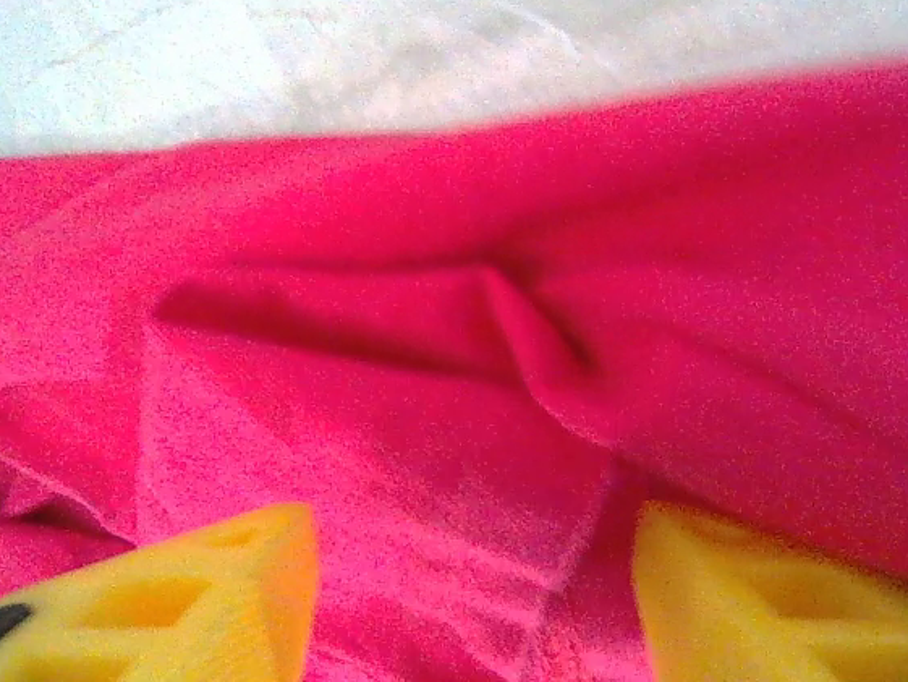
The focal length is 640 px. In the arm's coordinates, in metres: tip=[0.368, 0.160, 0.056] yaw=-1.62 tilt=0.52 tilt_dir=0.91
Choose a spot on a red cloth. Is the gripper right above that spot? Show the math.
Red cloth: at (468, 342)
Going straight down, the gripper lands at: (507, 496)
Offset right in the image: about -0.009 m
Offset up in the image: about 0.024 m
Image right, in the arm's axes = (cos(yaw), sin(yaw)) = (cos(-1.62), sin(-1.62)) = (-0.049, -0.999)
Image up, in the arm's axes = (-sin(yaw), cos(yaw)) = (0.999, -0.049)
Move = offset right * image right + offset up * image up = -0.009 * (-0.049, -0.999) + 0.024 * (0.999, -0.049) = (0.024, 0.008) m
Target = tip + move = (0.368, 0.160) + (0.024, 0.008) = (0.392, 0.168) m
Length of the move = sqrt(0.024^2 + 0.008^2) = 0.025 m
Lined up (within 0.02 m)? 0.025 >= 0.02, so no
